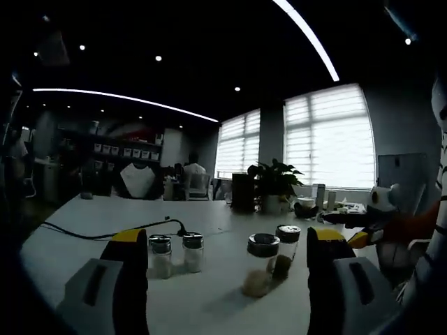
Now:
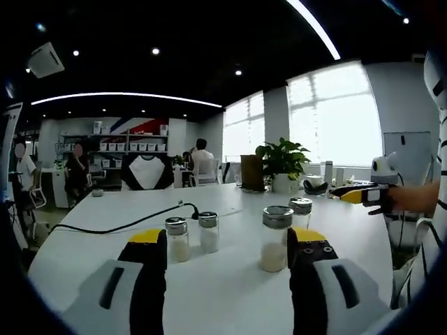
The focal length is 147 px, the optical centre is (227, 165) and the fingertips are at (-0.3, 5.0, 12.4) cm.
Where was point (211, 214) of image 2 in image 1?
[196, 234]
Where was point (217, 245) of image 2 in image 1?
[201, 265]
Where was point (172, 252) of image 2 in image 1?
[154, 269]
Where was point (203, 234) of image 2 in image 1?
[187, 254]
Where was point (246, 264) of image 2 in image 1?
[230, 287]
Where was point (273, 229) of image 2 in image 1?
[258, 257]
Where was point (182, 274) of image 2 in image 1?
[163, 291]
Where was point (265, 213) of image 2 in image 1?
[250, 241]
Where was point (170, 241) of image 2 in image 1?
[152, 258]
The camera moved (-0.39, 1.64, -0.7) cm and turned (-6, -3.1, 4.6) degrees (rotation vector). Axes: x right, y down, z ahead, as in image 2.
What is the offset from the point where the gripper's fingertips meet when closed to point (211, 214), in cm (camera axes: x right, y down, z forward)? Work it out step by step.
In image 1: (196, 234)
Lens distortion: small
With the camera's turn undone = (196, 234) rotated by (6, 3.1, -4.6) degrees = (210, 217)
Shift in y = 217 - 214 = 3 px, too small to triangulate
Depth by eye ≈ 30.8 cm
Right of the camera ≈ -3.5 cm
Down from the camera ≈ 10.7 cm
From the fingertips = (right, down, depth) - fingertips = (-3.5, 10.7, 30.8) - (-0.3, 5.0, 12.4) = (-3.2, 5.7, 18.4) cm
If I closed now, would that point be between the fingertips? no
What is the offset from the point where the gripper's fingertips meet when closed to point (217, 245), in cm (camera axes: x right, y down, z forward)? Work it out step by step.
In image 1: (201, 265)
Lens distortion: too large to triangulate
Depth by eye ≈ 29.4 cm
Right of the camera ≈ -2.3 cm
Down from the camera ≈ 17.9 cm
From the fingertips = (right, down, depth) - fingertips = (-2.3, 17.9, 29.4) - (-0.3, 5.0, 12.4) = (-2.0, 12.9, 17.0) cm
If I closed now, would that point be between the fingertips? no
